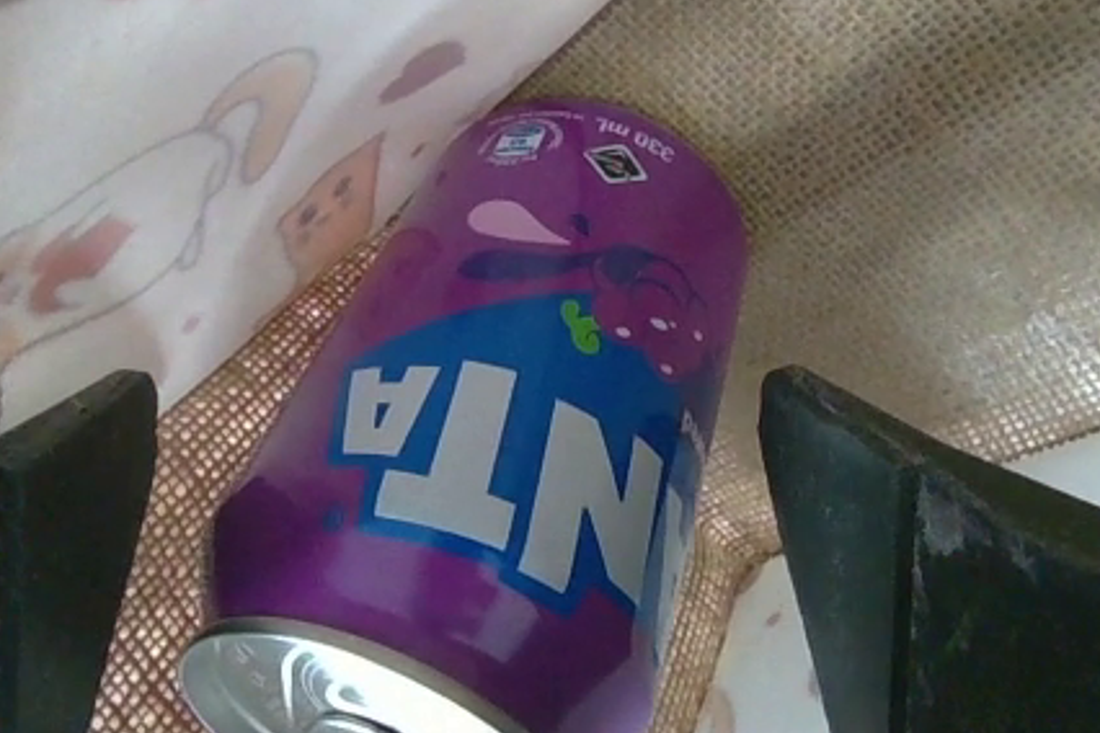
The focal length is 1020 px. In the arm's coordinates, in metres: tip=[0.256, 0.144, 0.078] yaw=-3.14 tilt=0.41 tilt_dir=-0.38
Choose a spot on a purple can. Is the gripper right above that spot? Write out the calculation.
Purple can: at (525, 393)
Spot straight below the gripper: (456, 384)
Gap right in the picture ≈ 0.014 m
Gap up in the picture ≈ 0.016 m
Picture right, in the arm's axes = (cos(yaw), sin(yaw)) = (cos(-3.14), sin(-3.14)) = (-1.000, -0.002)
Picture up, in the arm's axes = (-sin(yaw), cos(yaw)) = (0.002, -1.000)
Move = gap right × picture right + gap up × picture up = 0.014 × (-1.000, -0.002) + 0.016 × (0.002, -1.000) = (-0.014, -0.016) m
Target = tip + move = (0.256, 0.144) + (-0.014, -0.016) = (0.242, 0.128) m
Distance to move = √((-0.014)² + (-0.016)²) = 0.021 m
Lined up (within 0.02 m)? 0.021 ≥ 0.02, so no
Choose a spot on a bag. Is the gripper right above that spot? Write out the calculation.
Bag: at (912, 81)
Spot straight below the gripper: (456, 384)
Gap right in the picture ≈ 0.053 m
Gap up in the picture ≈ 0.027 m
Picture right, in the arm's axes = (cos(yaw), sin(yaw)) = (cos(-3.14), sin(-3.14)) = (-1.000, -0.002)
Picture up, in the arm's axes = (-sin(yaw), cos(yaw)) = (0.002, -1.000)
Move = gap right × picture right + gap up × picture up = 0.053 × (-1.000, -0.002) + 0.027 × (0.002, -1.000) = (-0.053, -0.027) m
Target = tip + move = (0.256, 0.144) + (-0.053, -0.027) = (0.203, 0.117) m
Distance to move = √((-0.053)² + (-0.027)²) = 0.059 m
Lined up (within 0.02 m)? 0.059 ≥ 0.02, so no
